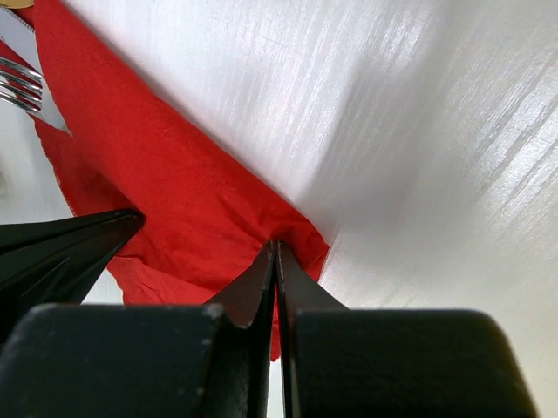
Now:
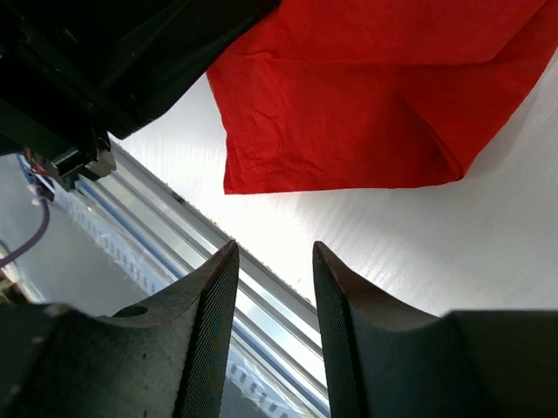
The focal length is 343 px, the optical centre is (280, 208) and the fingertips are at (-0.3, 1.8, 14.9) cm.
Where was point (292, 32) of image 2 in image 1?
[155, 247]
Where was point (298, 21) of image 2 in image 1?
[159, 241]
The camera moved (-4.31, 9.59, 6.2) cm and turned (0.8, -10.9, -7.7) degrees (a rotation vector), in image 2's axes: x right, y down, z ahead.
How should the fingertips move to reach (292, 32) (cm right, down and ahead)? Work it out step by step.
Same point in image 1: (155, 247)
Lens distortion: small
Without the rotation = (155, 247) rotated by (-0.8, 10.9, 7.7) degrees = (220, 238)
Disparity in y = 238 − 32 = 206 px
Pixels from centre = 238 − 208 = 30 px
Depth = (focal length × move down − pixels from centre × move ahead) / disparity = (343 × 9.59 − 30 × 6.2) / 206 = (3289.37 − 186) / 206 = 3103.37 / 206 = 15.1 cm
Right of the camera = (x − centre x) × depth / focal length = (292 − 280) × 15.1 / 343 = 0.5 cm
Down from the camera = (y − centre y) × depth / focal length = (32 − 208) × 15.1 / 343 = -7.7 cm
From the fingertips = (right, down, depth) − fingertips = (0.5, -7.7, 15.1) − (-0.3, 1.8, 14.9) = (0.8, -9.5, 0.2) cm
Between the fingers? no
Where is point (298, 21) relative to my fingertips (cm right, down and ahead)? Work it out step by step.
Same point in image 1: (159, 241)
Lens distortion: small
Without the rotation = (159, 241) rotated by (-0.8, 10.9, 7.7) degrees = (225, 233)
Disparity in y = 233 − 21 = 212 px
Pixels from centre = 233 − 208 = 25 px
Depth = (focal length × move down − pixels from centre × move ahead) / disparity = (343 × 9.59 − 25 × 6.2) / 212 = (3289.37 − 155) / 212 = 3134.37 / 212 = 14.8 cm
Right of the camera = (x − centre x) × depth / focal length = (298 − 280) × 14.8 / 343 = 0.8 cm
Down from the camera = (y − centre y) × depth / focal length = (21 − 208) × 14.8 / 343 = -8.1 cm
From the fingertips = (right, down, depth) − fingertips = (0.8, -8.1, 14.8) − (-0.3, 1.8, 14.9) = (1.1, -9.9, -0.1) cm
Between the fingers? no
